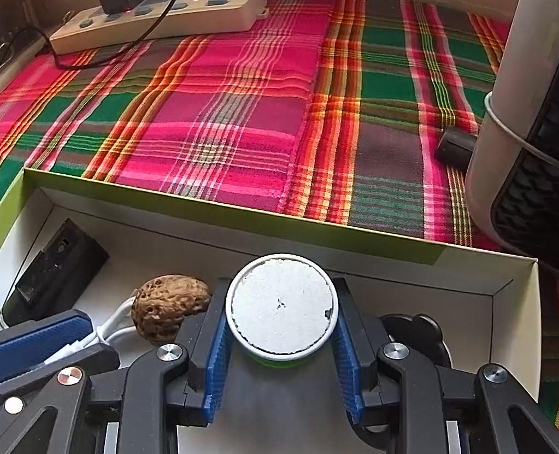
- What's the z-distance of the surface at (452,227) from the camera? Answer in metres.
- Around 0.142 m
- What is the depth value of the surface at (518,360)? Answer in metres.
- Around 0.087 m
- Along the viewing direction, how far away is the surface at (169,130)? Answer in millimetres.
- Around 191 mm
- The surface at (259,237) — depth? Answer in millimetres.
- Around 123 mm
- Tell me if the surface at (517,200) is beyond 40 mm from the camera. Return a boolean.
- True
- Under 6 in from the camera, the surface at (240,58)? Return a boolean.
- False
